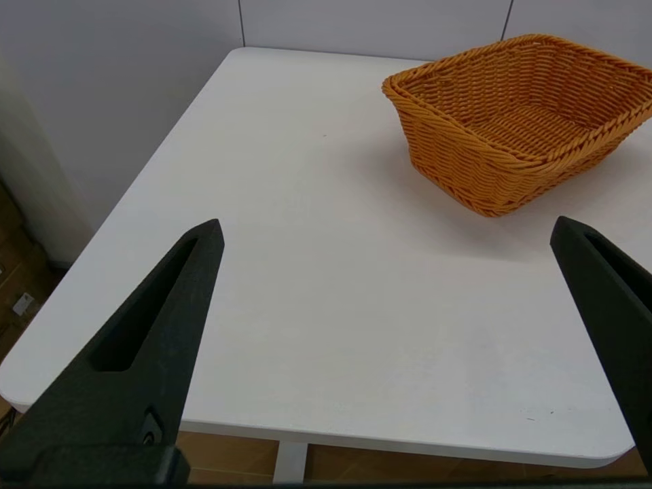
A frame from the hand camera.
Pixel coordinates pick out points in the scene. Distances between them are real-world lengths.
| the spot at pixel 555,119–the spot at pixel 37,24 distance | 74.8 centimeters |
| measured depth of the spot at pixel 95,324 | 32.9 centimeters |
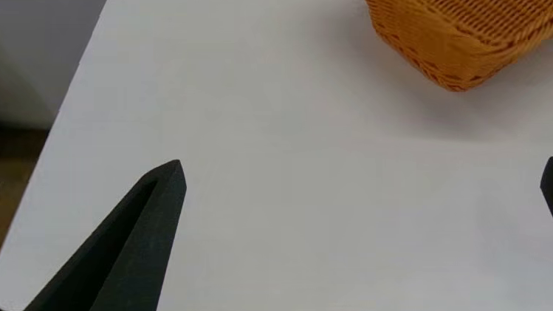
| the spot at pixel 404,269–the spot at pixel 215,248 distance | 14.1 centimeters |
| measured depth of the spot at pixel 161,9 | 50.6 centimeters |
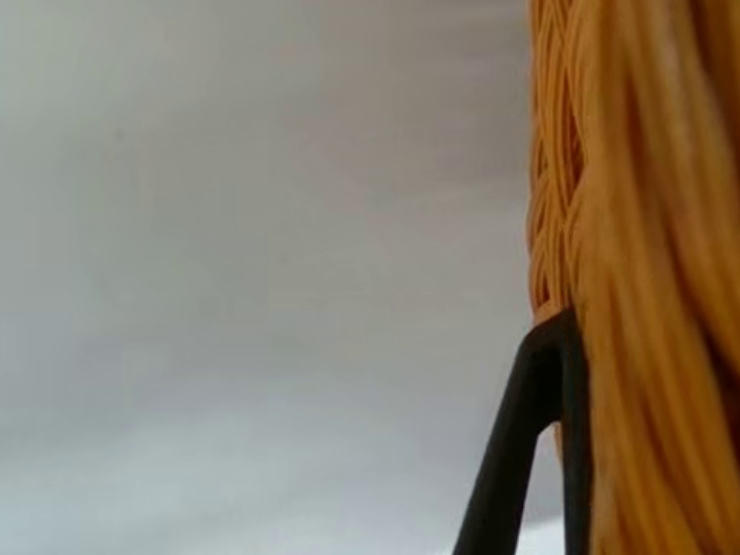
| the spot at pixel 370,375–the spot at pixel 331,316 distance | 1.8 centimeters |
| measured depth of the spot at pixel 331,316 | 18.7 centimeters |
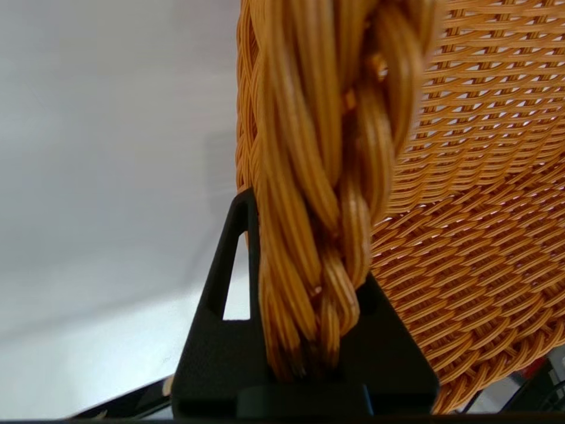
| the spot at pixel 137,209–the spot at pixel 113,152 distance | 3.5 centimeters |
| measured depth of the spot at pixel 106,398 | 25.7 centimeters |
